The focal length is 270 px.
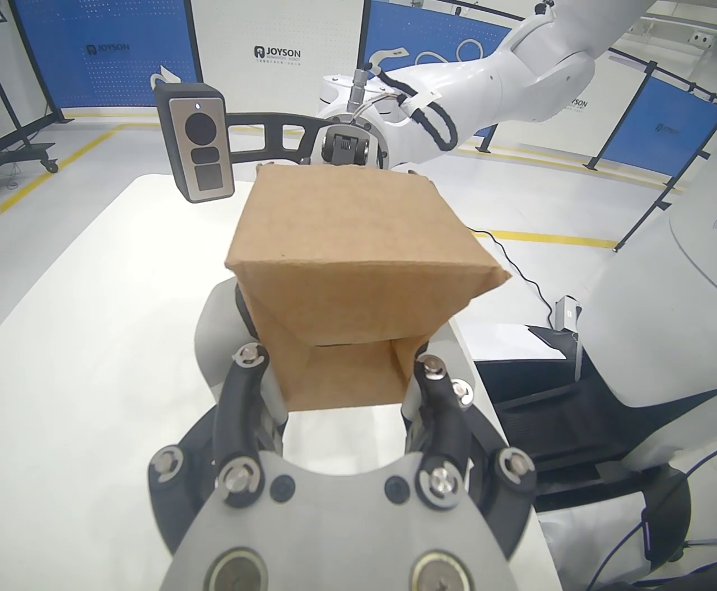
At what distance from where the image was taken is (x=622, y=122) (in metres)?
2.756

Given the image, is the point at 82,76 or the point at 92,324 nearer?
the point at 92,324

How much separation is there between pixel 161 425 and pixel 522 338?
820 mm

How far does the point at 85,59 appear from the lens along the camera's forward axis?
209.2 cm

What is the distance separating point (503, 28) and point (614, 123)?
6.180ft

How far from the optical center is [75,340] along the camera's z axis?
0.963ft

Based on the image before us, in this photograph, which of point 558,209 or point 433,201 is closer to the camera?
point 433,201

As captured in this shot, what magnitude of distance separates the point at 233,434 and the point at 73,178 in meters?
2.580

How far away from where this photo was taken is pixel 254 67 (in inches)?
90.03

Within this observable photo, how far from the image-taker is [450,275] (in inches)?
3.02

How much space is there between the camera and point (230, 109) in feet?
8.345

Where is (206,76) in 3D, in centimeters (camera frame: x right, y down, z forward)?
(-124.1, -204.8, 231.9)

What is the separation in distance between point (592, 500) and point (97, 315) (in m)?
0.977

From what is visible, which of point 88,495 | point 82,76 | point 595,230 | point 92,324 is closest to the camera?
point 88,495

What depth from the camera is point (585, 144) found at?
2.992 metres

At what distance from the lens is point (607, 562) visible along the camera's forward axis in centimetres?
36.6

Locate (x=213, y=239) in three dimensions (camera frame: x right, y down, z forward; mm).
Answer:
(-219, -104, 450)

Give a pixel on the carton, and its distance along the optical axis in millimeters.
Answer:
[359, 245], 77 millimeters
